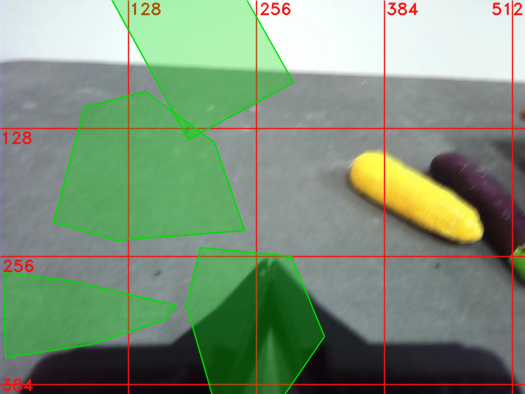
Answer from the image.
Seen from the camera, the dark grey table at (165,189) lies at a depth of 363 mm.
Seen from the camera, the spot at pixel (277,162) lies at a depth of 424 mm.
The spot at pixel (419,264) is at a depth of 304 mm.
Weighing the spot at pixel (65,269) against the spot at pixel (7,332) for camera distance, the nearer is the spot at pixel (7,332).
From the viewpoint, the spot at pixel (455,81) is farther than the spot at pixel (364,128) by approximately 212 mm.
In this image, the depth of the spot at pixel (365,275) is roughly 289 mm.
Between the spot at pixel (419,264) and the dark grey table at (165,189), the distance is 239 mm.
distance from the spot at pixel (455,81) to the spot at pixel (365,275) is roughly 603 mm
